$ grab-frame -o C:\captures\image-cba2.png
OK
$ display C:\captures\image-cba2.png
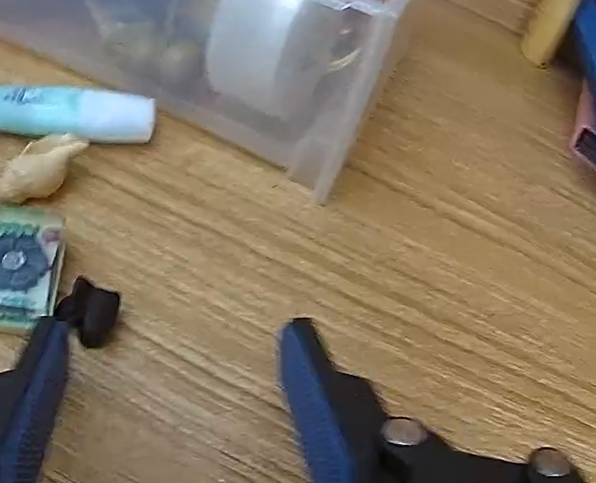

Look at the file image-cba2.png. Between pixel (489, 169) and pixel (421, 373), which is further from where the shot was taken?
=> pixel (489, 169)
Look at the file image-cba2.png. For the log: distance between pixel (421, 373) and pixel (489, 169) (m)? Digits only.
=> 0.123
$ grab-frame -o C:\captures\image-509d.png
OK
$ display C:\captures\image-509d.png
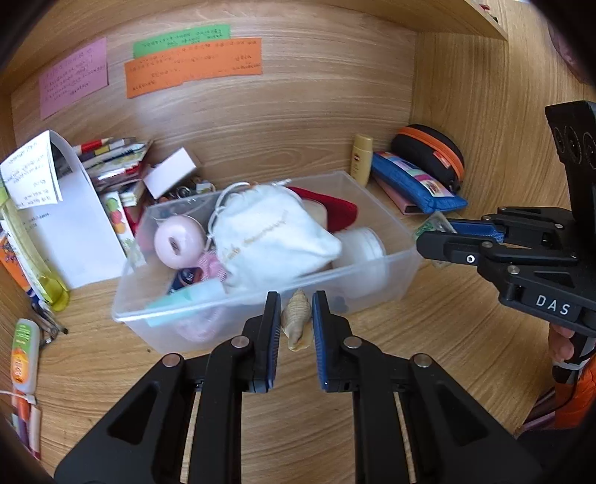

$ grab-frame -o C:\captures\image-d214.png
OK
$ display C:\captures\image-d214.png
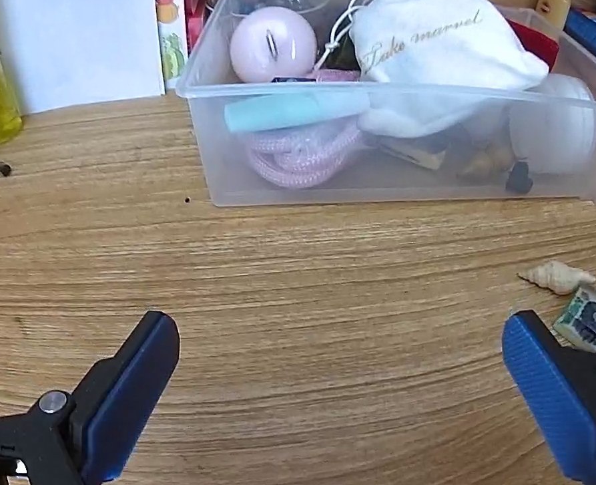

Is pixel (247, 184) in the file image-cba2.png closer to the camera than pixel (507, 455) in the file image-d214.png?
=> No.
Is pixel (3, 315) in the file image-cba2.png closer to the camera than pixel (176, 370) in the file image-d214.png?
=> Yes.
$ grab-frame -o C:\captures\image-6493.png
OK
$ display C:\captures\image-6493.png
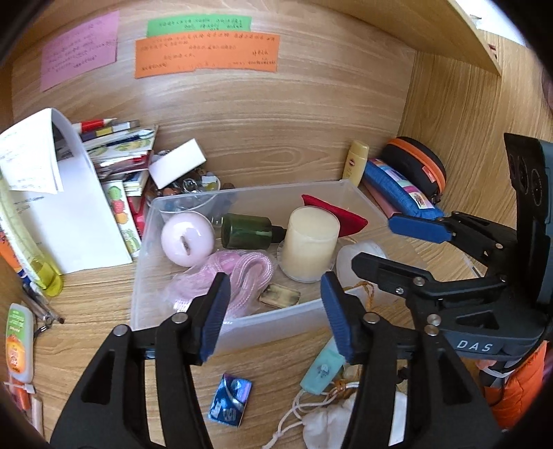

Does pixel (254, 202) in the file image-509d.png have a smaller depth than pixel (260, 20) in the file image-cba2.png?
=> No.
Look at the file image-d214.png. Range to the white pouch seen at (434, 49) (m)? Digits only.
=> 0.183
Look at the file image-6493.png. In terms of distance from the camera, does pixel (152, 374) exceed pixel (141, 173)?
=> No.
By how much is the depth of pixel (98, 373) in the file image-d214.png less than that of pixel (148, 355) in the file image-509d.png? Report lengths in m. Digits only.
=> 0.083
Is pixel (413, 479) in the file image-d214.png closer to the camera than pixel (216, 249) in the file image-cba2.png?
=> Yes.
